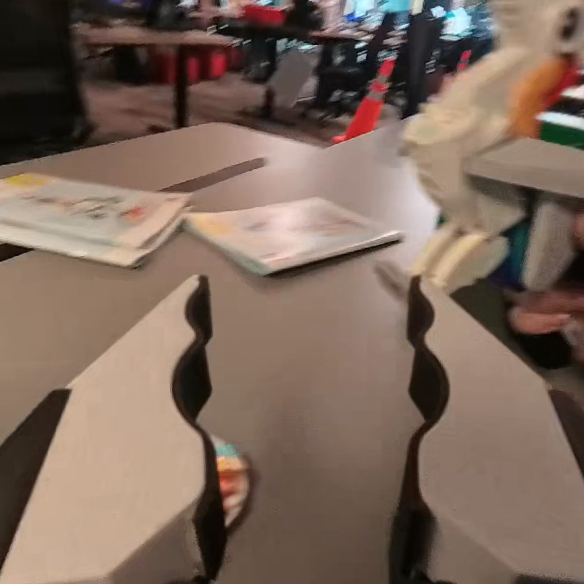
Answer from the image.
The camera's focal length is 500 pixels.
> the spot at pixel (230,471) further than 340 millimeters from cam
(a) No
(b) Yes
a
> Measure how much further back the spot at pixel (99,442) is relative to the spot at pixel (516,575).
22 millimeters
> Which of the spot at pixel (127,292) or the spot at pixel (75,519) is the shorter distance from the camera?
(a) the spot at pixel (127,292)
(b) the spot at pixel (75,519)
b
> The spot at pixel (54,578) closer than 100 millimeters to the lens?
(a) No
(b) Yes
b
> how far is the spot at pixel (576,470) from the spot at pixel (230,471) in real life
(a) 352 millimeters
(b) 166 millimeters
b
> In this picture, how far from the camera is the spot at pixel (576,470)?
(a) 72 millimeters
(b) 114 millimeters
a
